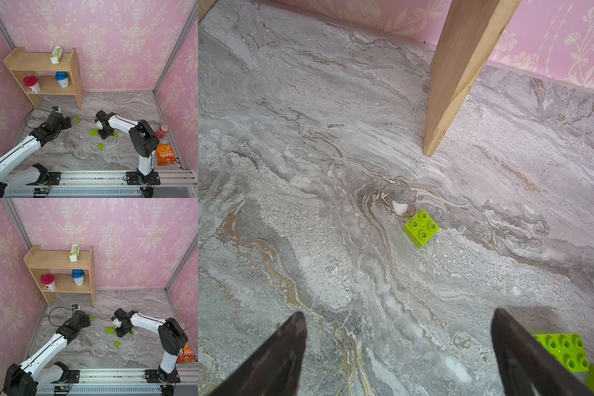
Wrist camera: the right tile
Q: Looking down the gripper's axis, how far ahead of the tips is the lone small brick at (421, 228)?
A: 6.3 inches more.
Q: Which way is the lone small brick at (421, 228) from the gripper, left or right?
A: Pretty sure it's right.
